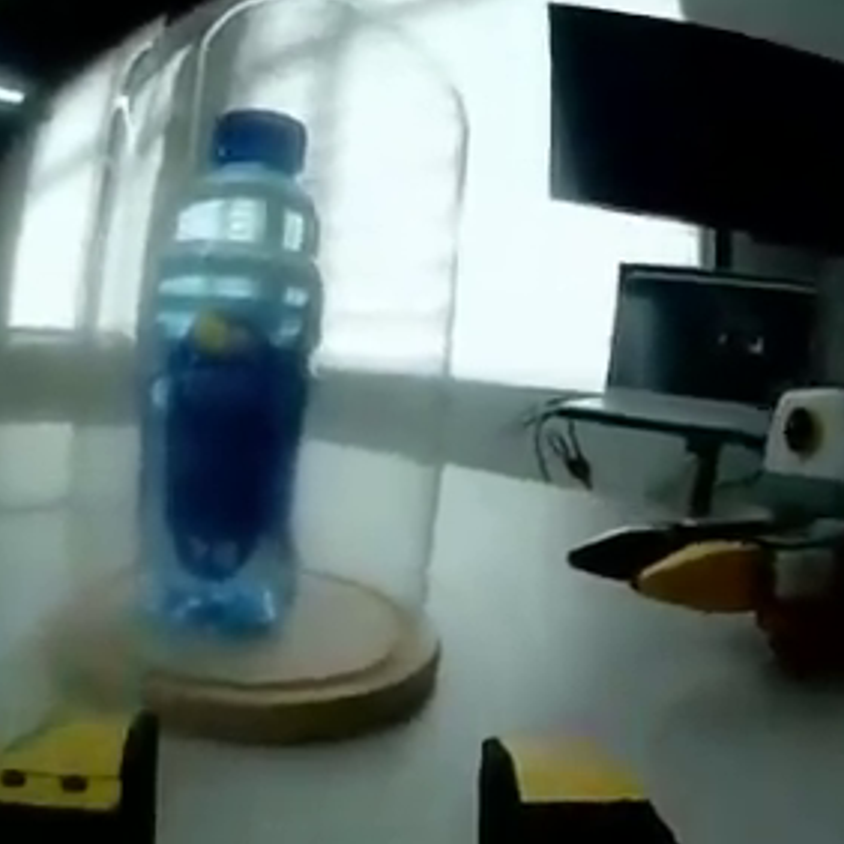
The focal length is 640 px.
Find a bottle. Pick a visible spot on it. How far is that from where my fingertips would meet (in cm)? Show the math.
Where the fingertips would meet: pixel (318, 702), depth ≈ 12.4 cm
Bottle: pixel (231, 312), depth ≈ 22.2 cm
Ahead = object depth − fingertip depth = 22.2 − 12.4 = 9.8 cm
Right of the fingertips ≈ -3.3 cm
Down from the fingertips ≈ -10.2 cm
Total distance = √(ahead² + right² + down²) = √(9.8² + (-3.3)² + (-10.2)²) = 14.5 cm
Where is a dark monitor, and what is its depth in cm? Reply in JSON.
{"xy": [683, 121], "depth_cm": 79.9}
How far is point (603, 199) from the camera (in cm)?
86.5
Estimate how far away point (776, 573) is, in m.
0.22
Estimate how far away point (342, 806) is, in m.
0.17
